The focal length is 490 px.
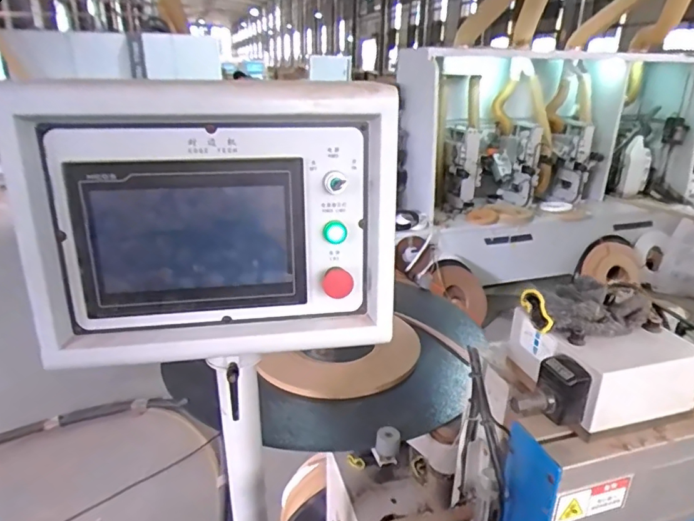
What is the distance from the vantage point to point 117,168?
55.9cm

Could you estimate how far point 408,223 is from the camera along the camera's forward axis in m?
2.706

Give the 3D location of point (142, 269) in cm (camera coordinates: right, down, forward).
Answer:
(-25.2, 1.1, 60.7)

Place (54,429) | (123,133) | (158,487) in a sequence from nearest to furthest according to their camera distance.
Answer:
(123,133), (158,487), (54,429)

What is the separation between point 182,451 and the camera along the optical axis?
1799 mm

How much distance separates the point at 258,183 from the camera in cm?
59.0

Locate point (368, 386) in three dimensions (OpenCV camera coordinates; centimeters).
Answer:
(4.5, 25.9, 100.8)

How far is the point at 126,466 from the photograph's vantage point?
5.697 ft

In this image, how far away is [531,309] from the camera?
590mm

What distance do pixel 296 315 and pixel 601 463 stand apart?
1.280 ft

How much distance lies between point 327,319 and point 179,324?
19.0 cm

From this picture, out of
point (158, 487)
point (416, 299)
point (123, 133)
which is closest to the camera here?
point (123, 133)

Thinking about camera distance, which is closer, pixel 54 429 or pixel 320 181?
pixel 320 181

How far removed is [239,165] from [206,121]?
0.198 feet

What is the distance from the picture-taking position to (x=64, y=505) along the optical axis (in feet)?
5.187

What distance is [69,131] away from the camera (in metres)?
0.517

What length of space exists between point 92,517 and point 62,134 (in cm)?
150.7

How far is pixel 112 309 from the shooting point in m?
0.599

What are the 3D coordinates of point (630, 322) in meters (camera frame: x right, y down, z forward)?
(0.342, 0.075, 0.585)

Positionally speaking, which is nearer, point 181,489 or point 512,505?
point 512,505

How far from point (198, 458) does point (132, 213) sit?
1.474m

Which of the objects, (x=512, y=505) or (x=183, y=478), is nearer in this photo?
(x=512, y=505)

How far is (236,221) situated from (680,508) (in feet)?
2.119
